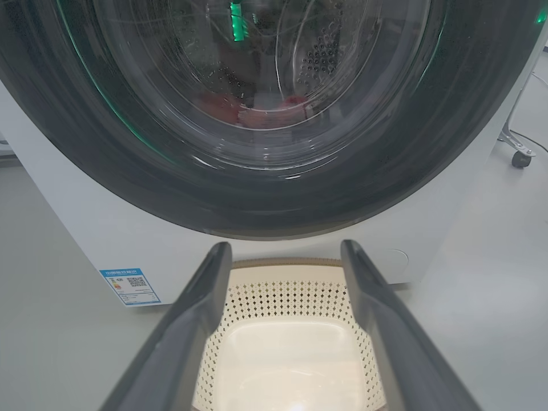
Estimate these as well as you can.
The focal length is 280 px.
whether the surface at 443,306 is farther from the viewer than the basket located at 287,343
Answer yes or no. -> Yes
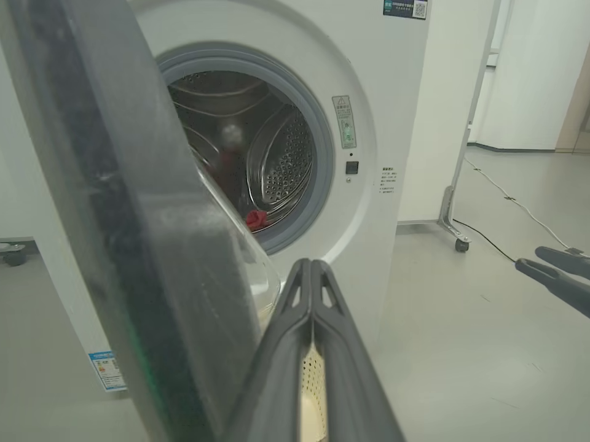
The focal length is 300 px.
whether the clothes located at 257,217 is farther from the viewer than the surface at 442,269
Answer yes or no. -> No
